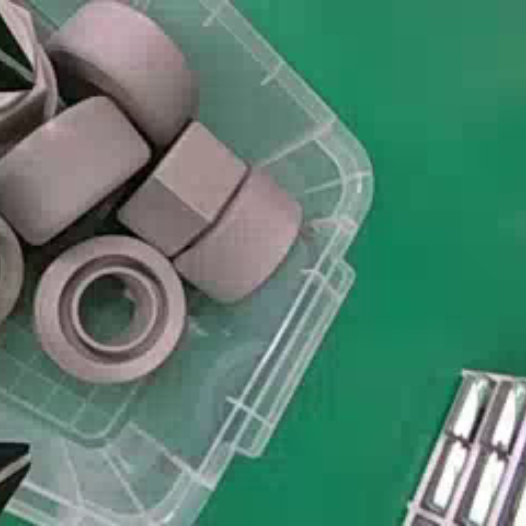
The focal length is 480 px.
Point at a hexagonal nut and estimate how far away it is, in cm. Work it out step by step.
Position in the image: (172, 211)
Opposite edges: (147, 240), (225, 145)
Size in pixels = √((225 - 147)² + (240 - 145)²) = 123 px
Real size ≈ 8.5 cm
Distance from the camera = focal length · real size / size in pixels = 480 · 8.5 / 123 = 33.2 cm
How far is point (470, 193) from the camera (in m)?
0.581
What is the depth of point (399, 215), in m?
0.525
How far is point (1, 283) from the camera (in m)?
0.281
